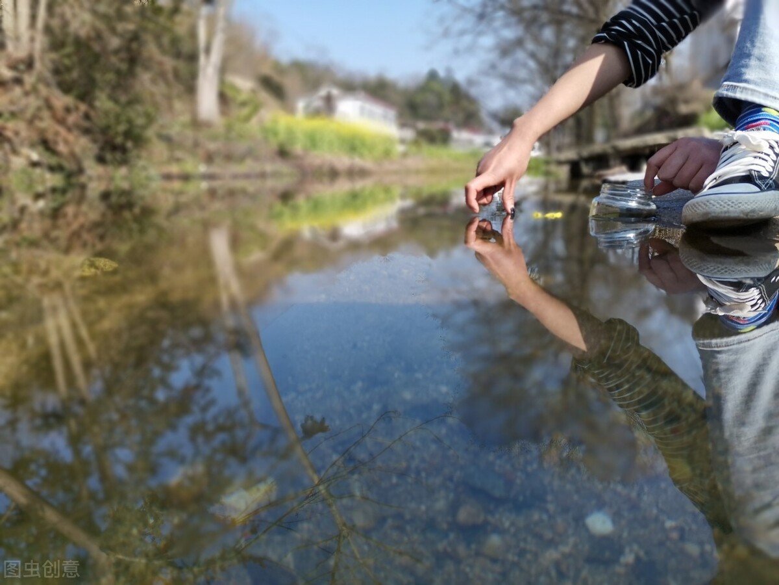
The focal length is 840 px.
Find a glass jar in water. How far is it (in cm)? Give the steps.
Position in the image: (622, 202)
Opposite edges: (592, 202), (654, 202)
Size in the image = 654 - 592 = 62 px
Physical size ~ 7.5 cm
Distance from the camera = focal length * physical size / size in the image = 840 * 7.5 / 62 = 101.6 cm
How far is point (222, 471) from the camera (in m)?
0.498
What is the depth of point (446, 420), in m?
0.516
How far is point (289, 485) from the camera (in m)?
0.484
